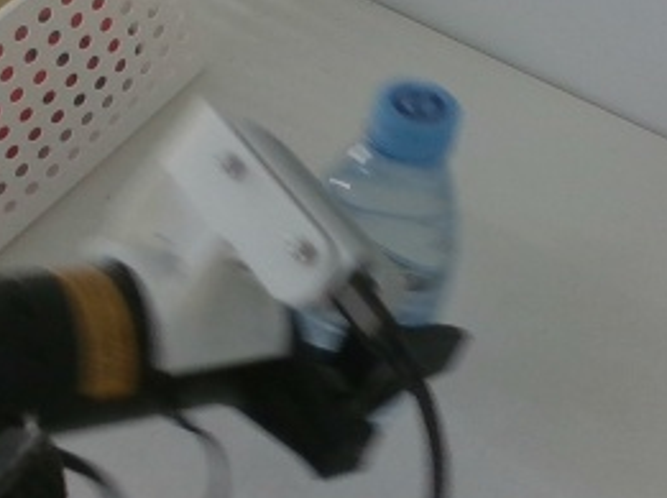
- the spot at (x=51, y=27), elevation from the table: 114 mm
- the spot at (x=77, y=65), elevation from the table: 80 mm
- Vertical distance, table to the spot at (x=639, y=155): 0 mm
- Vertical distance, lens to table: 515 mm
